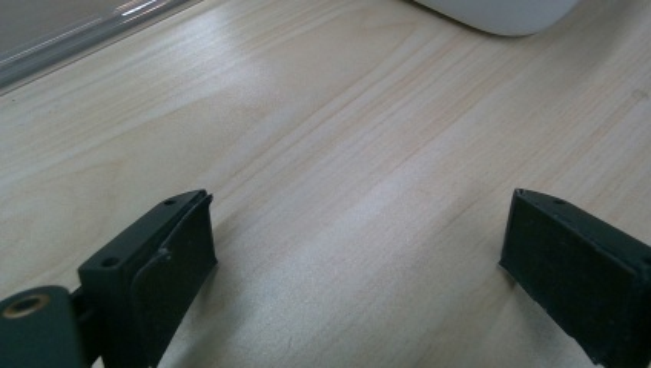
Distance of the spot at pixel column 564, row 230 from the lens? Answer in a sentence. Measured from the camera, the spot at pixel column 564, row 230 is 2.6 in away.
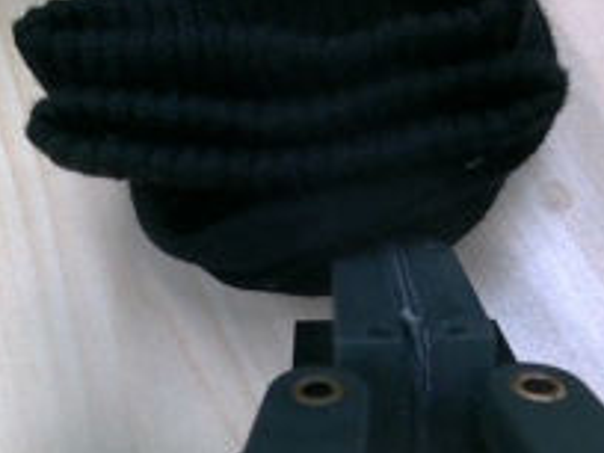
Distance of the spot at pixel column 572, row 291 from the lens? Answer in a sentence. Measured from the camera, the spot at pixel column 572, row 291 is 4.3 in away.
